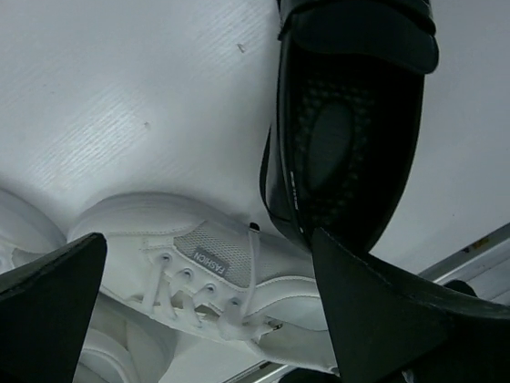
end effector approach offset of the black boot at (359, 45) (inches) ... 3
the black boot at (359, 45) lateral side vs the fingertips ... right
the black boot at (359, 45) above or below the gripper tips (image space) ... above
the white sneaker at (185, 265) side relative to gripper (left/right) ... left
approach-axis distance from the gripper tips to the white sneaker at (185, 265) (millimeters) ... 44
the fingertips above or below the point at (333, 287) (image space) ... above
